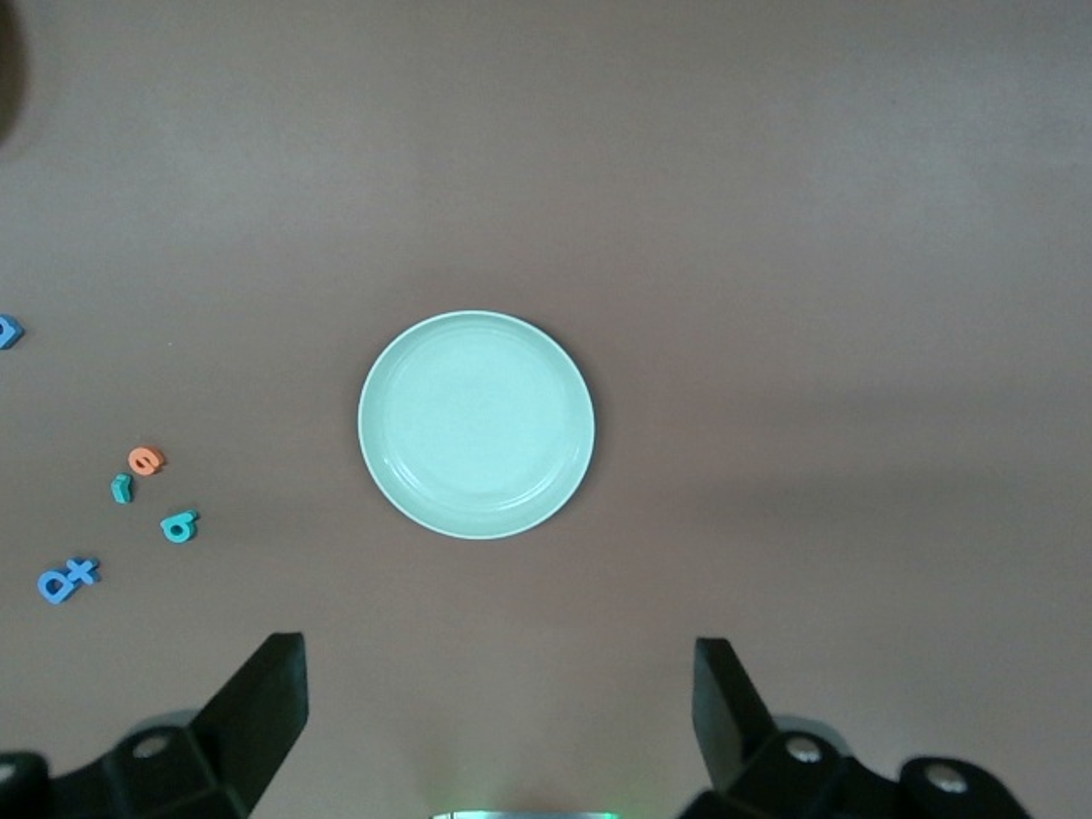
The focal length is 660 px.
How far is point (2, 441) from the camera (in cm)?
59.5
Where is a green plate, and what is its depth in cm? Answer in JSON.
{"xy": [475, 418], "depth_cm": 57.5}
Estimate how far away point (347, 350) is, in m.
0.568
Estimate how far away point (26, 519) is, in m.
0.612
